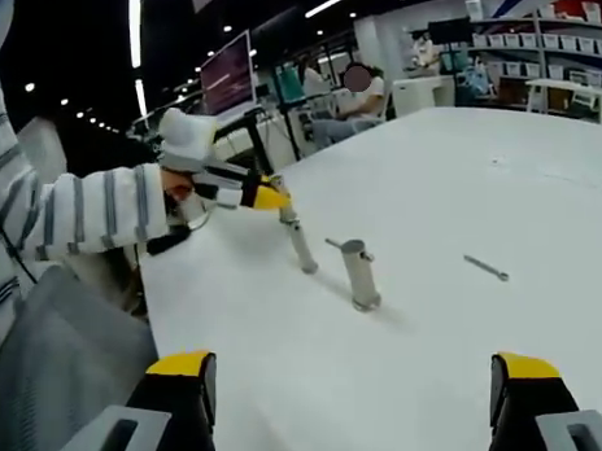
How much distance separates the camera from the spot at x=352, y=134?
I'd say 213.0cm.
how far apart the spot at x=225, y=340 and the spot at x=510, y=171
Roughly 48.6cm in a straight line.
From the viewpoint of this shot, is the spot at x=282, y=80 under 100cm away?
No.
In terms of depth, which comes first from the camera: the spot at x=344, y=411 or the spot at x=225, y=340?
Going with the spot at x=344, y=411.
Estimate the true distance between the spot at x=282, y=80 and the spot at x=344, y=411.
Roughly 201.6cm in a straight line.
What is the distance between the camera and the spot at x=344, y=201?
About 43.6cm from the camera.
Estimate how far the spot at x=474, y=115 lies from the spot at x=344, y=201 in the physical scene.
Approximately 67.2cm.
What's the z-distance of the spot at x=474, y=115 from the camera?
The depth is 73.4cm.
